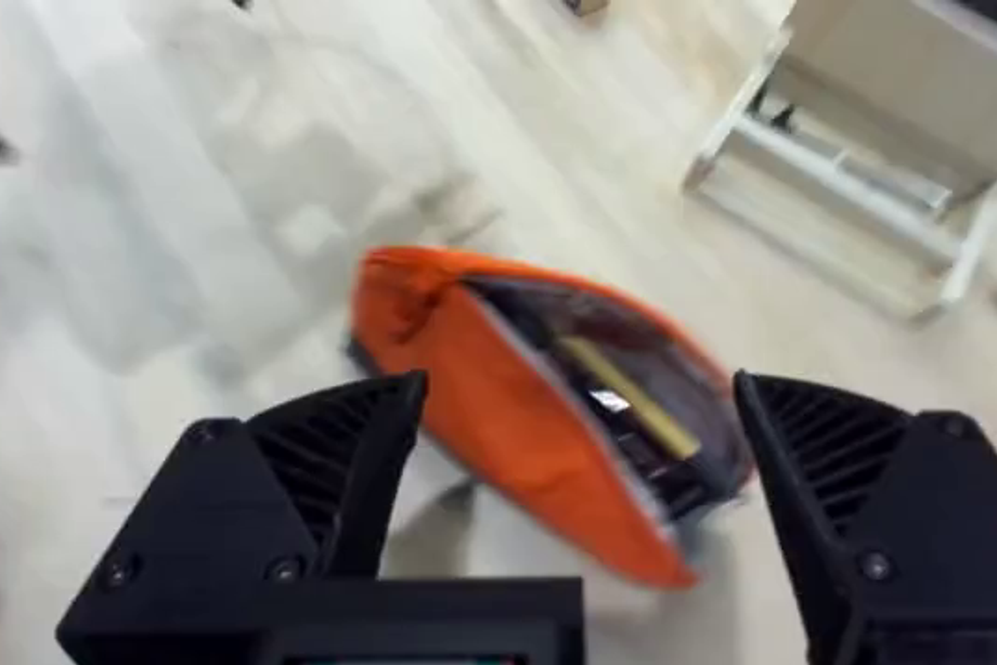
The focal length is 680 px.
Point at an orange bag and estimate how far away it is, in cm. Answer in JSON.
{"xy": [580, 411], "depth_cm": 31.1}
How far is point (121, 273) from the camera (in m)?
0.391
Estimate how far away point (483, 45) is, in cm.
48.3
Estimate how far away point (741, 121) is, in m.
0.441
